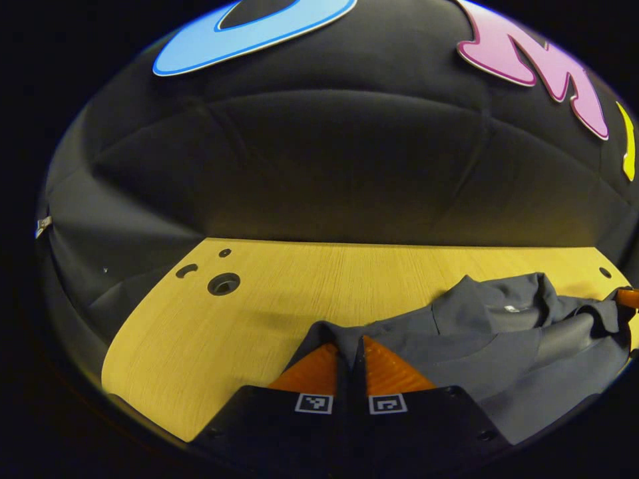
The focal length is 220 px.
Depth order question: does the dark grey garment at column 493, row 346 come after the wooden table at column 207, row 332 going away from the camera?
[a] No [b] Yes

a

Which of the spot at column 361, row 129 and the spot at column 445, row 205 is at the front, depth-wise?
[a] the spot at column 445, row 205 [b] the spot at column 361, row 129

b

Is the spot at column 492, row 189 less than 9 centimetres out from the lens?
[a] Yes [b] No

b

